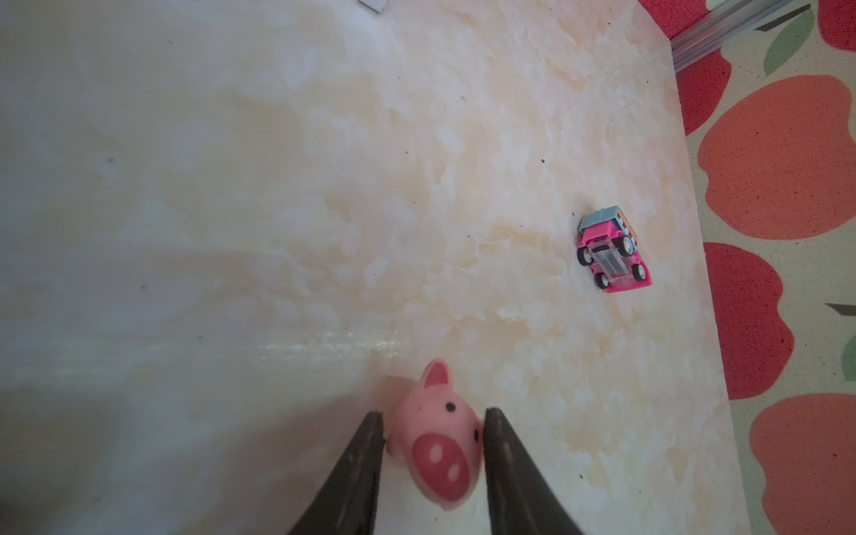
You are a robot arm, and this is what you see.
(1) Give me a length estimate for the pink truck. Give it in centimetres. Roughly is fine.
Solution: 5
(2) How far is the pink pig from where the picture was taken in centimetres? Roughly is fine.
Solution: 9
